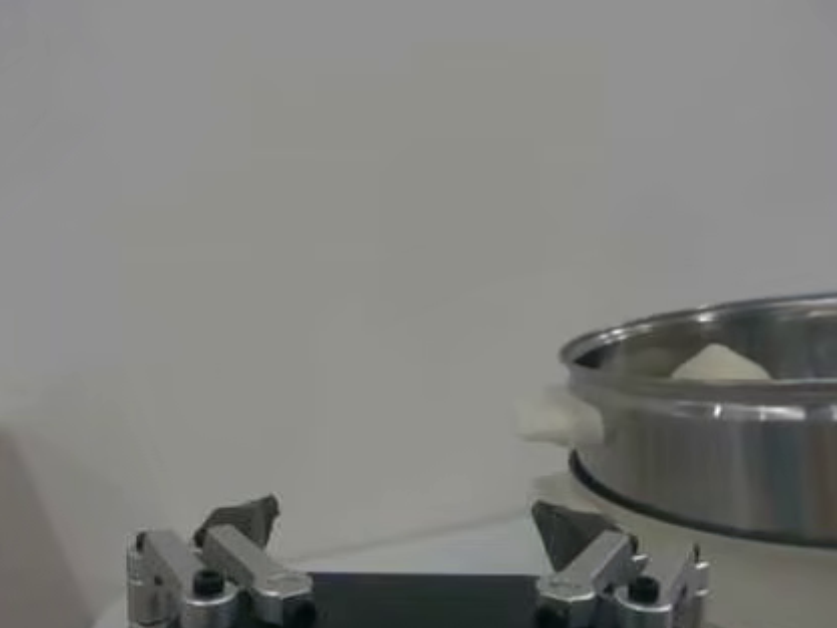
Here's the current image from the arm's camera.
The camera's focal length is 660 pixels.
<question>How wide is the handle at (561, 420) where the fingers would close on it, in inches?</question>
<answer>2.0</answer>
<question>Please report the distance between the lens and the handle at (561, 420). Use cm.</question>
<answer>37.6</answer>
